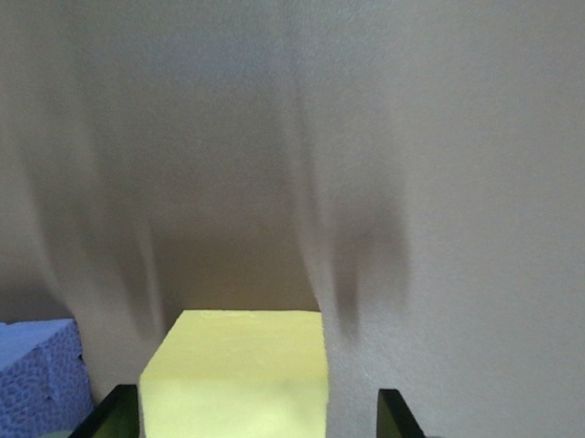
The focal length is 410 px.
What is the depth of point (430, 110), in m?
0.160
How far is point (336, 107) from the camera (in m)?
0.162
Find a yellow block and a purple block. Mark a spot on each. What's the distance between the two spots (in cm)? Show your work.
Yellow block: pixel (235, 409), depth ≈ 12.5 cm
Purple block: pixel (8, 388), depth ≈ 14.7 cm
Gap in the image plane ≈ 8.5 cm
Depth gap = 14.7 − 12.5 = 2.2 cm
Straight-line distance = √(gap in the image plane² + depth gap²) = √(8.5² + 2.2²) = 8.8 cm
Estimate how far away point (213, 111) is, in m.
0.164
